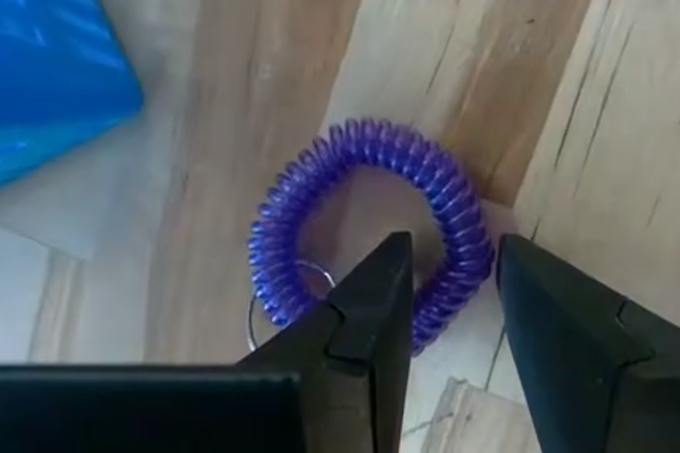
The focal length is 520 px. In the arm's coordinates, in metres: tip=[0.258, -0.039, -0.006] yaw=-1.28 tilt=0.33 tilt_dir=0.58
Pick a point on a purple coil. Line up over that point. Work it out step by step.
Purple coil: at (377, 143)
Spot straight below the gripper: (454, 260)
Error right in the picture ~ -0.013 m
Error up in the picture ~ 0.025 m
Picture right, in the arm's axes = (cos(yaw), sin(yaw)) = (cos(-1.28), sin(-1.28)) = (0.287, -0.958)
Picture up, in the arm's axes = (-sin(yaw), cos(yaw)) = (0.958, 0.287)
Move = error right * picture right + error up * picture up = -0.013 * (0.287, -0.958) + 0.025 * (0.958, 0.287) = (0.020, 0.020) m
New position = tip + move = (0.258, -0.039) + (0.020, 0.020) = (0.278, -0.019) m
Length of the move = sqrt(0.020**2 + 0.020**2) = 0.028 m
Lined up before the move (within 0.02 m)? 0.028 >= 0.02, so no
